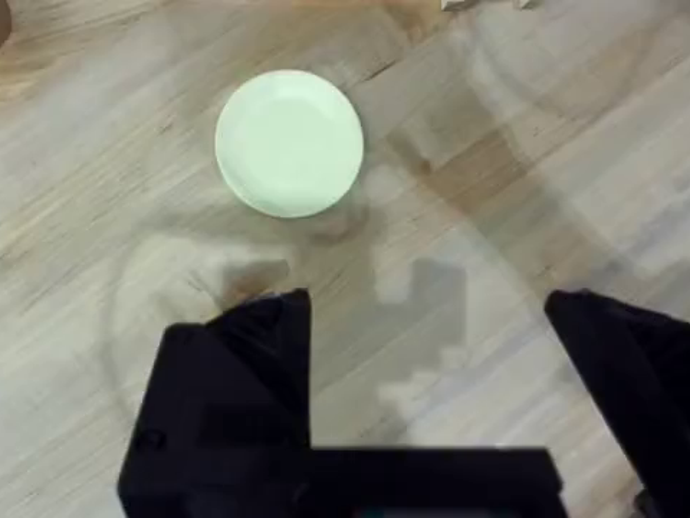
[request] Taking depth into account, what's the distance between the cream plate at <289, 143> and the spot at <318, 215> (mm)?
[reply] Around 60 millimeters, point to point.
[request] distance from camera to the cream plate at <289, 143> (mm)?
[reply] I'd say 409 millimeters.
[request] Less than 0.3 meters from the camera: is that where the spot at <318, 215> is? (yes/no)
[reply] no
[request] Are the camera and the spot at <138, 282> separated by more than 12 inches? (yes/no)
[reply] yes
